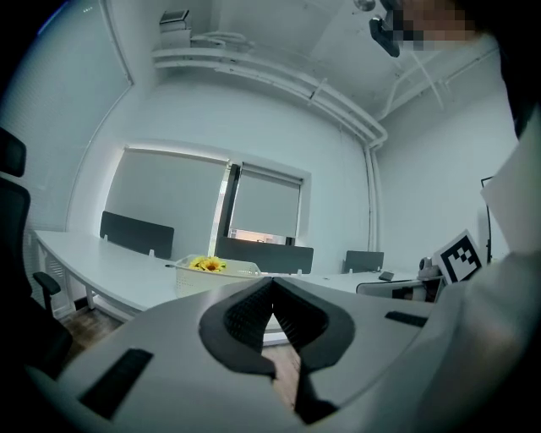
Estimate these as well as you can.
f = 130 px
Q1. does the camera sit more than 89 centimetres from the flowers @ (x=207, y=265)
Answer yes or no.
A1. no

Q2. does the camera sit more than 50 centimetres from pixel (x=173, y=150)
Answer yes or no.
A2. yes

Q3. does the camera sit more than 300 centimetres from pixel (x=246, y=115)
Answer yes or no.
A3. no

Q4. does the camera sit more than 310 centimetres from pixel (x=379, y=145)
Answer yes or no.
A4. no

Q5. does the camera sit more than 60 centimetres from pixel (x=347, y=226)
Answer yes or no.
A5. yes

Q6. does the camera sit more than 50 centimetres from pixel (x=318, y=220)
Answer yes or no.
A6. yes

